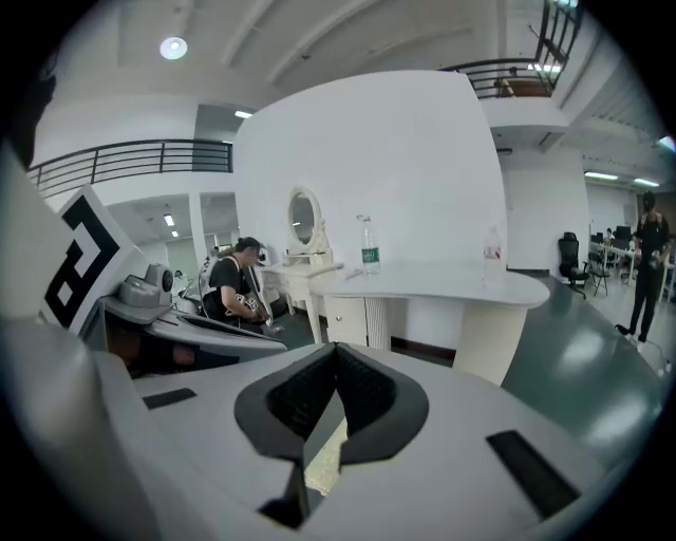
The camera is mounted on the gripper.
Need depth of the table seen at (x=445, y=282) from the camera.
Options: 123.8 centimeters | 509.7 centimeters | 61.0 centimeters | 251.2 centimeters
Answer: 61.0 centimeters
How far away does the surface at (x=274, y=301) sit from the point where this was shot?
Options: 217.0 centimeters | 115.5 centimeters
Answer: 217.0 centimeters
the depth at the surface at (x=392, y=281)?
Options: 37.8 centimeters | 74.3 centimeters
Answer: 74.3 centimeters
The surface at (x=351, y=339) or the surface at (x=392, y=148), which one's closer?
Options: the surface at (x=392, y=148) | the surface at (x=351, y=339)
Answer: the surface at (x=351, y=339)
What distance is there between the surface at (x=380, y=128) and the table seen at (x=445, y=282)?
Options: 115.9 centimeters | 189.3 centimeters
Answer: 115.9 centimeters
Where along the depth axis is the surface at (x=380, y=128), counting from the camera?
Options: 35.7 centimeters | 94.7 centimeters | 58.1 centimeters
Answer: 94.7 centimeters
depth from camera for the surface at (x=307, y=178)
Options: 150.8 centimeters | 390.5 centimeters | 93.7 centimeters | 242.7 centimeters
Answer: 150.8 centimeters
